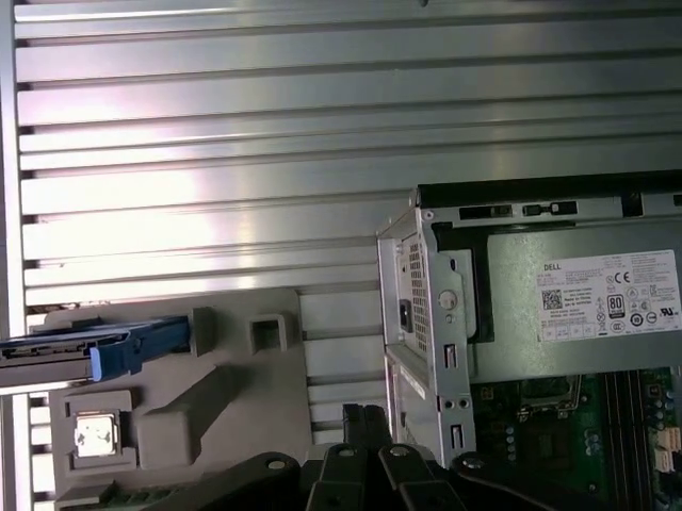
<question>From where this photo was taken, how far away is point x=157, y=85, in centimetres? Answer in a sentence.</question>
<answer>The depth of point x=157, y=85 is 37.7 cm.</answer>
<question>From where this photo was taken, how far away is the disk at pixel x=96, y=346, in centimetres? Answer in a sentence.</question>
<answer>The depth of the disk at pixel x=96, y=346 is 21.3 cm.</answer>
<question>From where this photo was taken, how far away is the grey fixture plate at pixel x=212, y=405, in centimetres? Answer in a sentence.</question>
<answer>The depth of the grey fixture plate at pixel x=212, y=405 is 28.8 cm.</answer>
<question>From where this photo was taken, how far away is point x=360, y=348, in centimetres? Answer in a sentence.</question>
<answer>The depth of point x=360, y=348 is 37.1 cm.</answer>
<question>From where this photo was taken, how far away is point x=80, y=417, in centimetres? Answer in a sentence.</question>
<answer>The depth of point x=80, y=417 is 34.0 cm.</answer>
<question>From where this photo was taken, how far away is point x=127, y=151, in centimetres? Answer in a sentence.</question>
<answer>The depth of point x=127, y=151 is 37.3 cm.</answer>
